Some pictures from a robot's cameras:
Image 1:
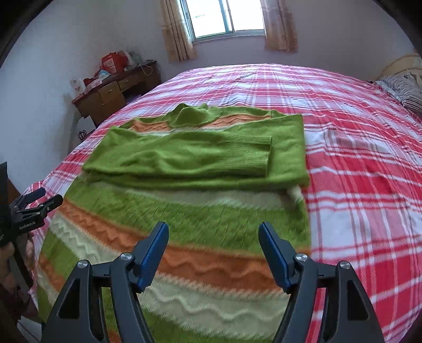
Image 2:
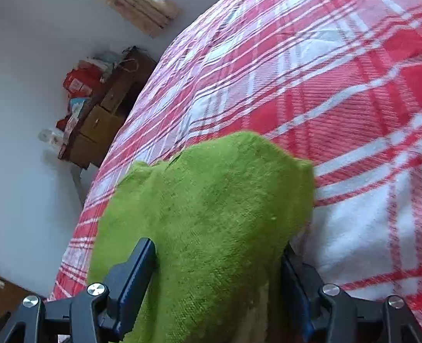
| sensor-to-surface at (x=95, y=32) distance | 1814 mm |
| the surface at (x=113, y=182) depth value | 417 mm |
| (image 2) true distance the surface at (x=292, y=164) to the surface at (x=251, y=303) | 61 mm |
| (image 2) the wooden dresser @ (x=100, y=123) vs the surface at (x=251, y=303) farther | The wooden dresser @ (x=100, y=123) |
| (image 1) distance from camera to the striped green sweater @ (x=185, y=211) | 158 mm |
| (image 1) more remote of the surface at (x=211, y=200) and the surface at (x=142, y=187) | The surface at (x=142, y=187) |
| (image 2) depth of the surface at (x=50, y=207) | 1629 mm |
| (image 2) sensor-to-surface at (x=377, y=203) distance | 80 mm |
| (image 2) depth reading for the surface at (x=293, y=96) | 154 mm |
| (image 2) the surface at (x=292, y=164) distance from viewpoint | 100 mm |
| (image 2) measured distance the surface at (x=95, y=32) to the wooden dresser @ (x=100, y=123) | 1077 mm |
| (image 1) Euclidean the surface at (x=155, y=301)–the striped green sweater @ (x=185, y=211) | 91 mm |
